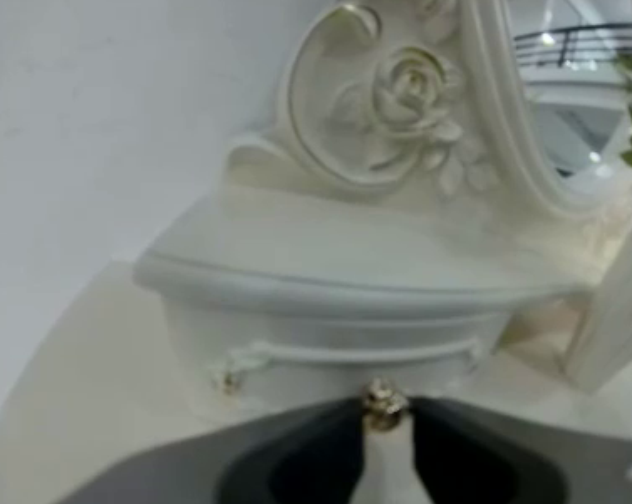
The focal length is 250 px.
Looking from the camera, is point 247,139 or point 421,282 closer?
point 421,282

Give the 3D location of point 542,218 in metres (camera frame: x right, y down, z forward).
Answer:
(0.266, -0.048, 0.226)

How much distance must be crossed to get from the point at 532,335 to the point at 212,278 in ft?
1.02

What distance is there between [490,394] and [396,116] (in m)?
0.22

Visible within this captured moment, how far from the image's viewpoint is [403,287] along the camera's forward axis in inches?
3.66

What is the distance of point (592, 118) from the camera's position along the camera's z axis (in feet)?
5.77

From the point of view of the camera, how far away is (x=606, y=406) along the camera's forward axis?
0.355ft

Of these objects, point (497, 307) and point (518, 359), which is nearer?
point (497, 307)

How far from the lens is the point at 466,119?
0.18m

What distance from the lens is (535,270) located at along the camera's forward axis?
0.15 m

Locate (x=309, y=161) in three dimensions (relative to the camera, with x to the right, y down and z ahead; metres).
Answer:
(-0.006, -0.064, 0.178)

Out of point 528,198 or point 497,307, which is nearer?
point 497,307

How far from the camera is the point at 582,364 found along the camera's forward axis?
0.13 meters

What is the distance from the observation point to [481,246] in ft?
0.60

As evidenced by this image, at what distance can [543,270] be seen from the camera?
0.505ft

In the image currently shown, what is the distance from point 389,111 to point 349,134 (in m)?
0.03

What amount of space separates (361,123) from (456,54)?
102 millimetres
